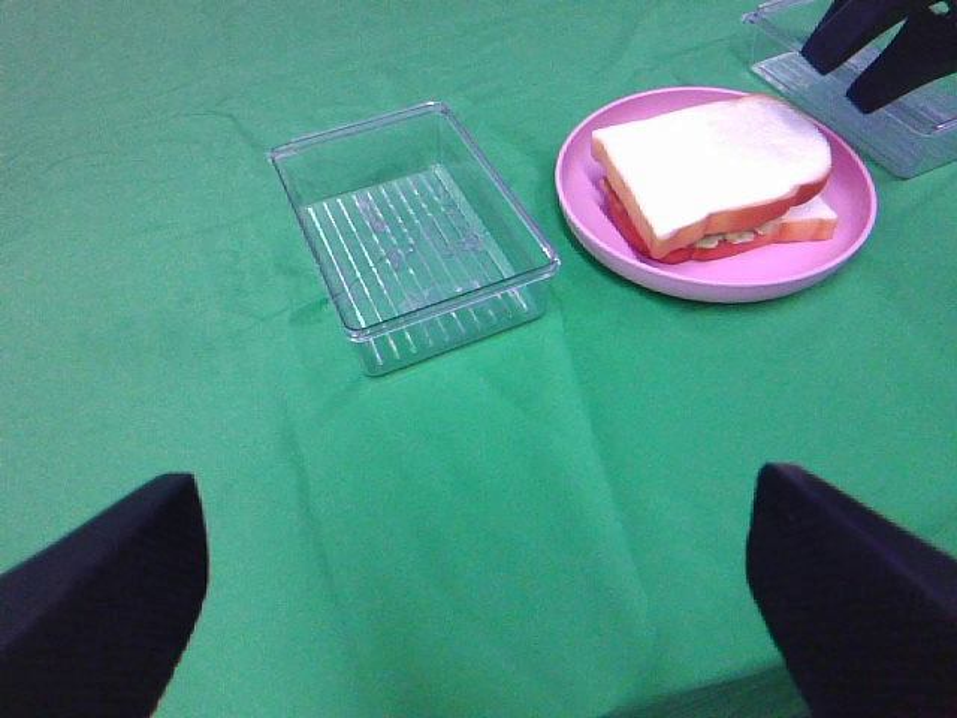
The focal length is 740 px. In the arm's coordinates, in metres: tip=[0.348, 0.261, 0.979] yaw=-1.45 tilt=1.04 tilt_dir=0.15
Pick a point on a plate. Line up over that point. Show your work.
Plate: at (775, 269)
Where the gripper would land: below the image
Error right in the image: about 0.189 m
Error up in the image: about 0.278 m
Image right, in the arm's axes = (cos(yaw), sin(yaw)) = (cos(-1.45), sin(-1.45)) = (0.121, -0.993)
Image up, in the arm's axes = (-sin(yaw), cos(yaw)) = (0.993, 0.121)
Move = error right * image right + error up * image up = 0.189 * (0.121, -0.993) + 0.278 * (0.993, 0.121) = (0.299, -0.154) m
Target = tip + move = (0.348, 0.261) + (0.299, -0.154) = (0.647, 0.107) m
Length of the move = sqrt(0.299^2 + (-0.154)^2) = 0.336 m
Lined up before moving (within 0.02 m)? 0.336 >= 0.02, so no
